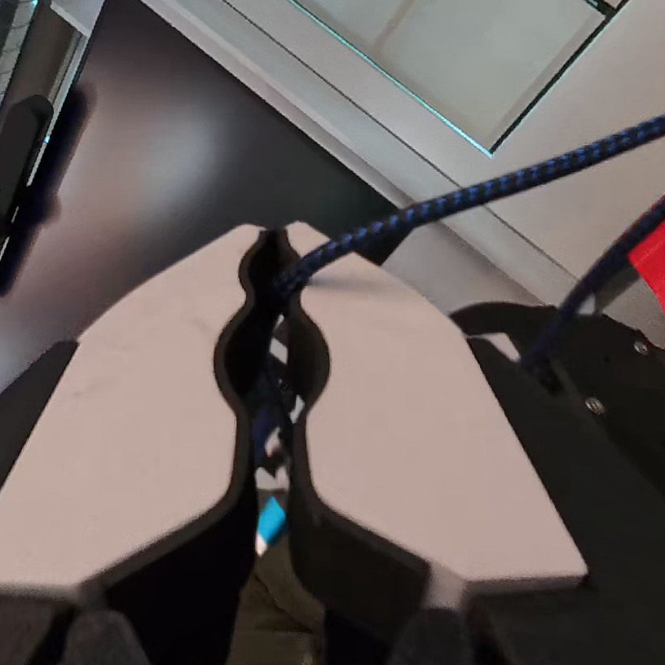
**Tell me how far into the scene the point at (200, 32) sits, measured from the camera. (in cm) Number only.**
276.0

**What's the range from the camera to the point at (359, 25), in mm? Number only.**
2839

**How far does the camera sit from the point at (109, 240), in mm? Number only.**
1883

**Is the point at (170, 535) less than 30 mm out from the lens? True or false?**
false

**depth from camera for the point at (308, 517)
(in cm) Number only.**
7.3

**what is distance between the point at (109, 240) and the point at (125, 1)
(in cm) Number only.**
67.4

